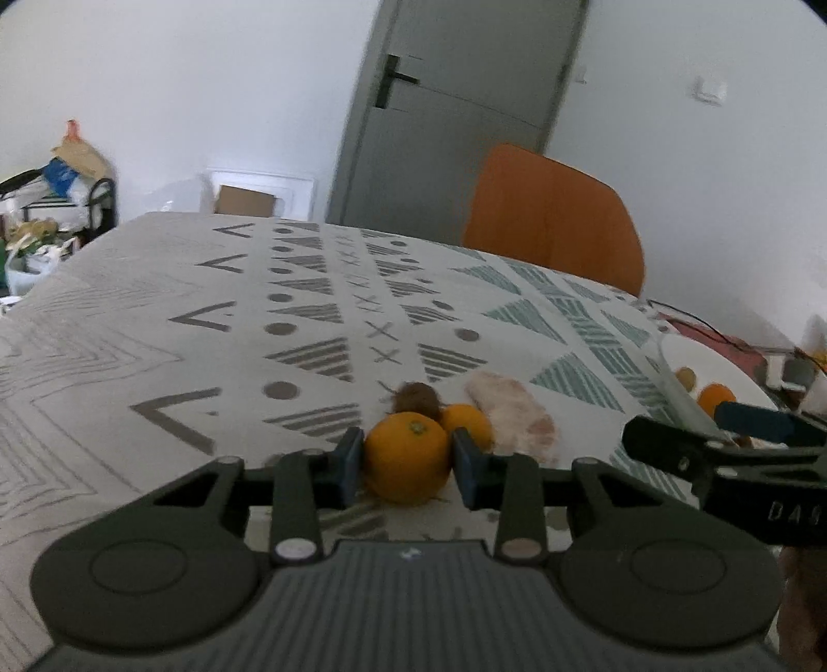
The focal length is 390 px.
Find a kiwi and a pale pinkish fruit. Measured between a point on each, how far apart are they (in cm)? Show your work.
Kiwi: pixel (417, 397), depth ≈ 18.7 cm
Pale pinkish fruit: pixel (516, 414), depth ≈ 20.3 cm
Gap across the image ≈ 5.6 cm
Depth gap = 20.3 - 18.7 = 1.6 cm
Straight-line distance = sqrt(gap across the image^2 + depth gap^2) = sqrt(5.6^2 + 1.6^2) = 5.8 cm
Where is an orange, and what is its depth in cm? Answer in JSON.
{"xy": [406, 455], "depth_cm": 13.2}
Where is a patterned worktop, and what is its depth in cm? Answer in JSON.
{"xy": [154, 311], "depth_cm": 20.9}
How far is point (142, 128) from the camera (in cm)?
112.0
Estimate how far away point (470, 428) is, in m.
0.180
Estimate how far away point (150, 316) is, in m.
0.203
